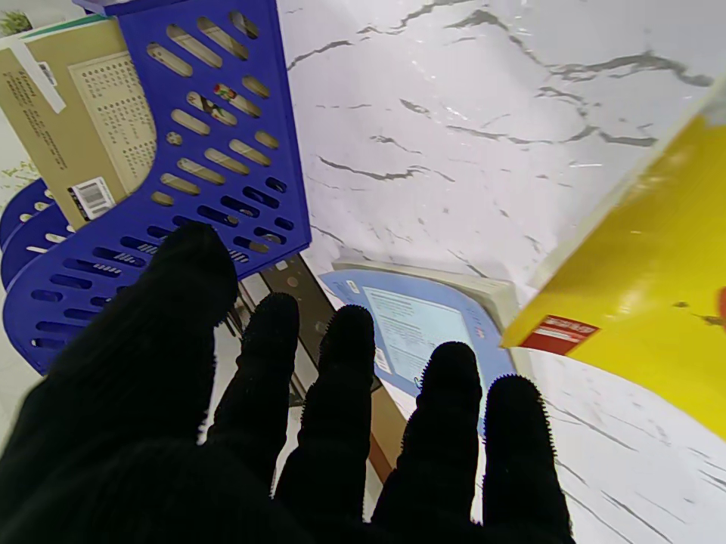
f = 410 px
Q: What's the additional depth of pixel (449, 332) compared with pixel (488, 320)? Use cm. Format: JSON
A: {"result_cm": 4.7}
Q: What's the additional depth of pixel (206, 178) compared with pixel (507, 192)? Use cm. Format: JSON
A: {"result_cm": 13.5}
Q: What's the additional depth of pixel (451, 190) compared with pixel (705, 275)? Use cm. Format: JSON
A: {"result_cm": 9.3}
